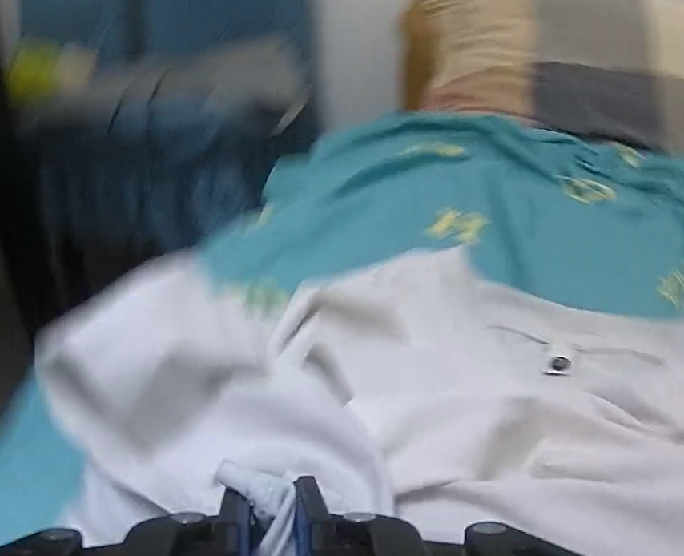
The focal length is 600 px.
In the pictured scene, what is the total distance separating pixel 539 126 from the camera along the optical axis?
654 mm

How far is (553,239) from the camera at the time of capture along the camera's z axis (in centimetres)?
42.4

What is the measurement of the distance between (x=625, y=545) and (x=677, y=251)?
1.094 feet

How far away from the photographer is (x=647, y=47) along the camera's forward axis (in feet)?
2.183

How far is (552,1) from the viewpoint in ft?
2.411

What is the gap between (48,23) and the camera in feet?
3.647

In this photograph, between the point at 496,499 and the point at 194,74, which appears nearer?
the point at 496,499

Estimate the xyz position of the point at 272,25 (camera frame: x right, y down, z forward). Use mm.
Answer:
(-120, -488, 1070)

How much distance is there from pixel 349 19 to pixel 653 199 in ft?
2.447

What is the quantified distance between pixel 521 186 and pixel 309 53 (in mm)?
708

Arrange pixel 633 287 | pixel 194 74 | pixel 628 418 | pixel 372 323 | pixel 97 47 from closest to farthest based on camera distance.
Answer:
pixel 628 418 < pixel 372 323 < pixel 633 287 < pixel 194 74 < pixel 97 47

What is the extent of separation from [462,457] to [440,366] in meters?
0.058

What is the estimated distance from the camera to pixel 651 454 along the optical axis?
0.175 metres

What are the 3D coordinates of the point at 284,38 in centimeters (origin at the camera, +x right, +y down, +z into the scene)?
(-9.8, -45.8, 107.2)

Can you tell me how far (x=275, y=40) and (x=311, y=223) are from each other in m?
0.743

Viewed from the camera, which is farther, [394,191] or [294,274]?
[394,191]

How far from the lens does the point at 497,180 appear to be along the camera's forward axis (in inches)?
20.77

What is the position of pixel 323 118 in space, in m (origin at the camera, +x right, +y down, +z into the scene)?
(-0.032, -0.318, 1.167)

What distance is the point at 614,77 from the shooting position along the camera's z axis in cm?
66.0

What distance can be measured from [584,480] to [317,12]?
3.562ft

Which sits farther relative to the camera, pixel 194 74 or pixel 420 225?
pixel 194 74

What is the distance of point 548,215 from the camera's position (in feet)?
1.515

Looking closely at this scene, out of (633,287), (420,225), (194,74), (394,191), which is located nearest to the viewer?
(633,287)
